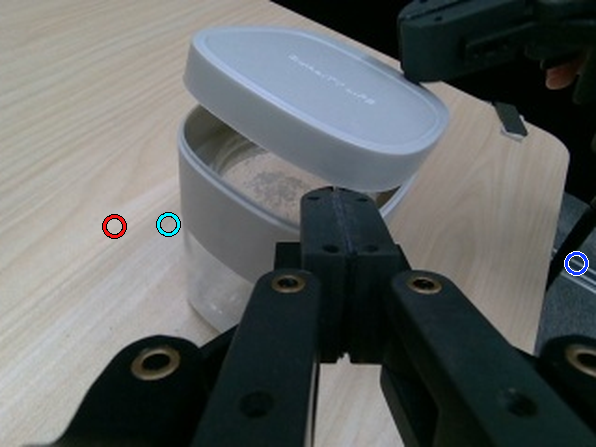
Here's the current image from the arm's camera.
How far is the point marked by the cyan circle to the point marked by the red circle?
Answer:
2.9cm.
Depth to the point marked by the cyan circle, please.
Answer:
23.3cm.
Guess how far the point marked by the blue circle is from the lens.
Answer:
113.5cm.
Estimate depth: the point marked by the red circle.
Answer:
22.6cm.
